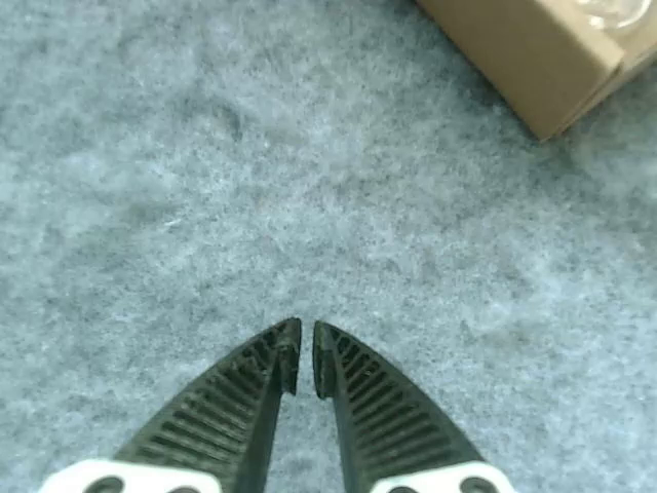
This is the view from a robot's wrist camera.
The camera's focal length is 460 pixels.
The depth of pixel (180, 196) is 6 in.
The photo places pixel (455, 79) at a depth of 6 in.
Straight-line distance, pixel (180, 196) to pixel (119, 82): 2 in.
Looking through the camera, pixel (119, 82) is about 6 in away.
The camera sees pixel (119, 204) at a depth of 6 in.
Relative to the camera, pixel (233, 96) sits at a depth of 6 in.
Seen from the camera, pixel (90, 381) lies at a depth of 5 in.
